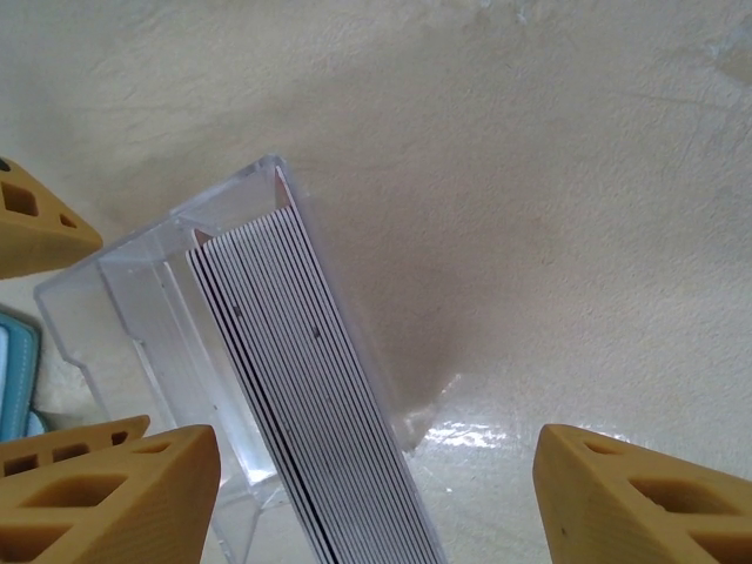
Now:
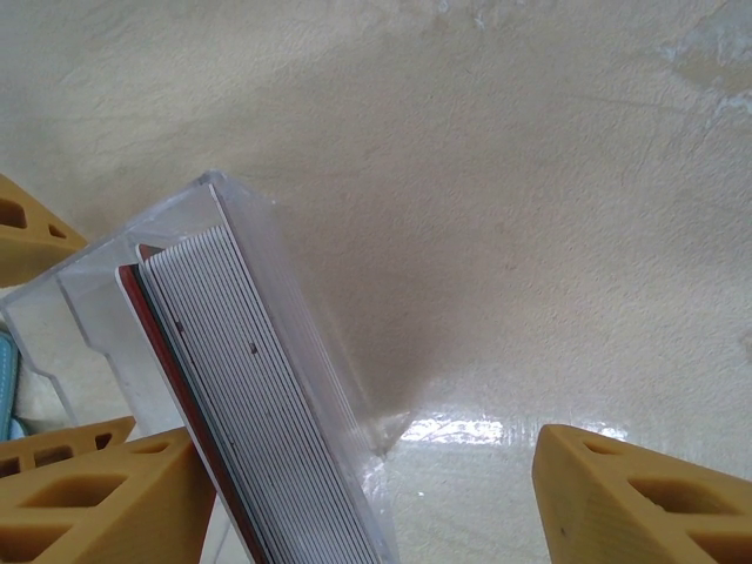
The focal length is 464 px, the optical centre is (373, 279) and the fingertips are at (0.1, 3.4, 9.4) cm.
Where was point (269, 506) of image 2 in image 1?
[325, 493]
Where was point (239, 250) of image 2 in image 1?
[305, 233]
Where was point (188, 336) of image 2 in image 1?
[246, 321]
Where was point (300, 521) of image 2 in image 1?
[356, 508]
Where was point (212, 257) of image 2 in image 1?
[276, 240]
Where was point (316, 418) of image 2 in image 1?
[379, 404]
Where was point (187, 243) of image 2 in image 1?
[249, 226]
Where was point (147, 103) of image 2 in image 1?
[180, 94]
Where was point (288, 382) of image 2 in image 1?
[351, 367]
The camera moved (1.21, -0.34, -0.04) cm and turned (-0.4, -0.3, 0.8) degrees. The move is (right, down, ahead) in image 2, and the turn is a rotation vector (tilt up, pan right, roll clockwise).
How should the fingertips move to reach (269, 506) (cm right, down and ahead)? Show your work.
Match in image 1: (325, 493)
Lens distortion: small
With the camera's turn undone = (325, 493) rotated by (0.4, 0.3, -0.8) degrees = (331, 490)
Shift in x = 331 - 269 = 62 px
Pixels from centre = 331 - 373 = -42 px
Depth = (focal length × move right - pixels from centre × move ahead) / shift = (464 × 1.21 - (-42) × (-0.04)) / 62 = (561.44 - 1.68) / 62 = 559.76 / 62 = 9.0 cm
Right of the camera = (x - centre x) × depth / focal length = (269 - 373) × 9.0 / 464 = -2.0 cm
Down from the camera = (y - centre y) × depth / focal length = (506 - 279) × 9.0 / 464 = 4.4 cm
From the fingertips = (right, down, depth) - fingertips = (-2.0, 4.4, 9.0) - (0.1, 3.4, 9.4) = (-2.1, 1.0, -0.4) cm
Would closing now pinch that exact spot? maybe
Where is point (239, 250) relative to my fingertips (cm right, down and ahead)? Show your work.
Match in image 1: (305, 233)
Lens distortion: small
With the camera's turn undone = (305, 233) rotated by (0.4, 0.3, -0.8) degrees = (307, 231)
Shift in x = 307 - 239 = 68 px
Pixels from centre = 307 - 373 = -66 px
Depth = (focal length × move right - pixels from centre × move ahead) / shift = (464 × 1.21 - (-66) × (-0.04)) / 68 = (561.44 - 2.64) / 68 = 558.8 / 68 = 8.2 cm
Right of the camera = (x - centre x) × depth / focal length = (239 - 373) × 8.2 / 464 = -2.4 cm
Down from the camera = (y - centre y) × depth / focal length = (250 - 279) × 8.2 / 464 = -0.5 cm
From the fingertips = (right, down, depth) - fingertips = (-2.4, -0.5, 8.2) - (0.1, 3.4, 9.4) = (-2.5, -3.9, -1.2) cm
Would closing now pinch that exact spot? no
